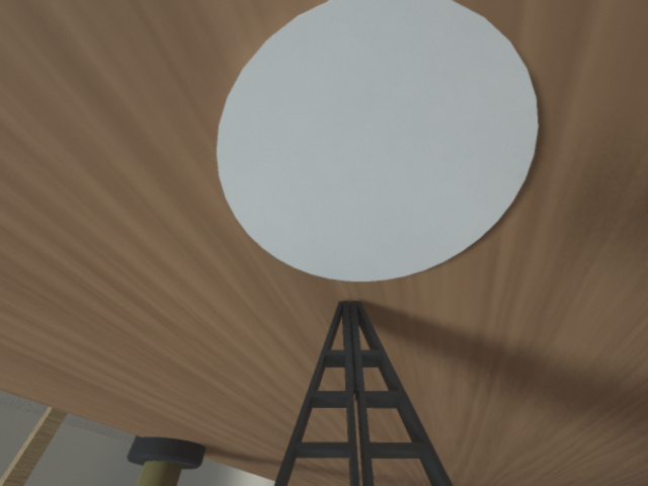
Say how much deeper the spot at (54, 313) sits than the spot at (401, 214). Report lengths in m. Depth difference is 0.056 meters.
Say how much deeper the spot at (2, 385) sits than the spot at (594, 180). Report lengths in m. Depth difference is 0.143 meters.
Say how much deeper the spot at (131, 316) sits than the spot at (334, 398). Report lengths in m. Depth difference is 0.046 meters.
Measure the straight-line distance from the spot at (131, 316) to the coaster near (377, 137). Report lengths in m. That's roughly 0.148 meters.
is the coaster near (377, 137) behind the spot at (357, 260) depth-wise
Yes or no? No
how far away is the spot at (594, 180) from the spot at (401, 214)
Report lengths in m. 0.055 meters or so.
